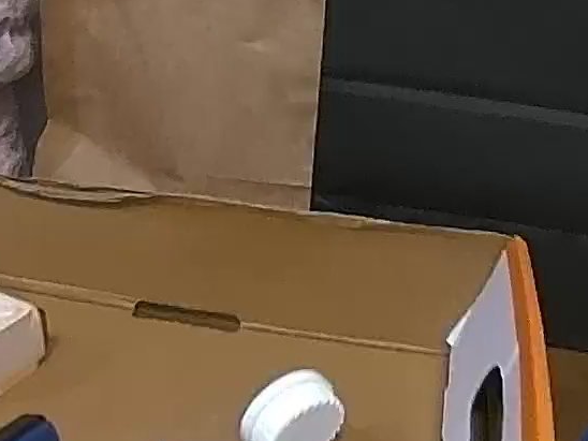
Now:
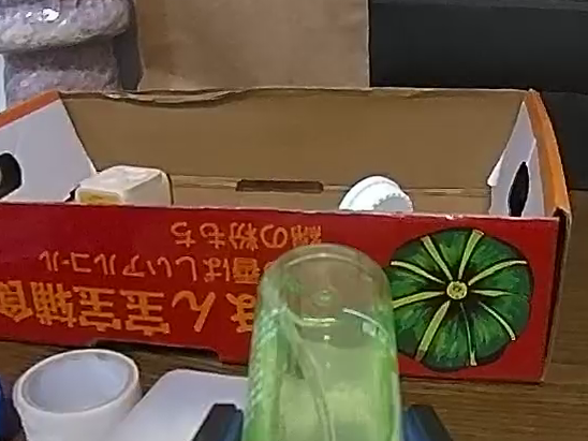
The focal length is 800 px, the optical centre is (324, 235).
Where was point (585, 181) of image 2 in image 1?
[569, 339]
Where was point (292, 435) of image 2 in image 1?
out of view
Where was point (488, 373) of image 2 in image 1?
out of view
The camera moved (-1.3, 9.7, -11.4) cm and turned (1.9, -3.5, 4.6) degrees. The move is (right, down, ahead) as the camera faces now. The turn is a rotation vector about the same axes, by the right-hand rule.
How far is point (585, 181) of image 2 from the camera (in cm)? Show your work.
Same point in image 1: (569, 339)
Lens distortion: too large to triangulate
Depth by eye: about 53.5 cm
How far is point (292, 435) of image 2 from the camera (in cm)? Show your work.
Same point in image 1: out of view, so can't triangulate
Depth by eye: about 12.0 cm
